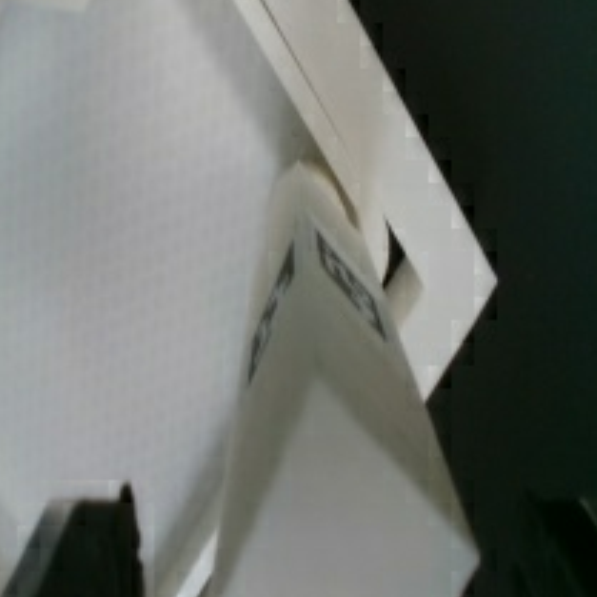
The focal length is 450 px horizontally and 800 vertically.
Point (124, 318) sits 20 cm from the camera.
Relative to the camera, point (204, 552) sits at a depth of 20 cm.
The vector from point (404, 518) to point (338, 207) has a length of 11 cm.
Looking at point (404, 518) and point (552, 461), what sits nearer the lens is point (404, 518).
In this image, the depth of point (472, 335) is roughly 20 cm.
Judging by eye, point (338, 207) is 16 cm from the camera.
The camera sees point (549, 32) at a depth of 18 cm.
